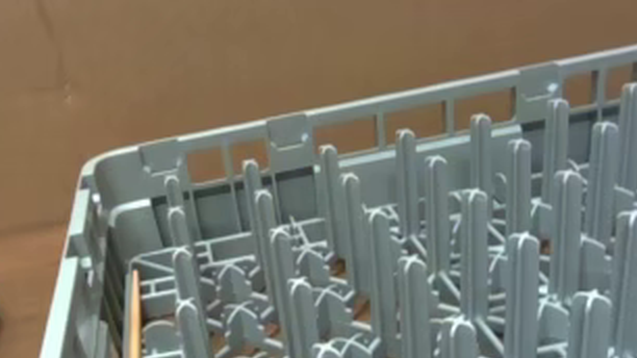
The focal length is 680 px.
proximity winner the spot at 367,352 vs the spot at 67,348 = spot at 67,348
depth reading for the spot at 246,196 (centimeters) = 48.5
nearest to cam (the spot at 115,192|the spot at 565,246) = spot at 565,246
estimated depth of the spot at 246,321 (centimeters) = 41.6
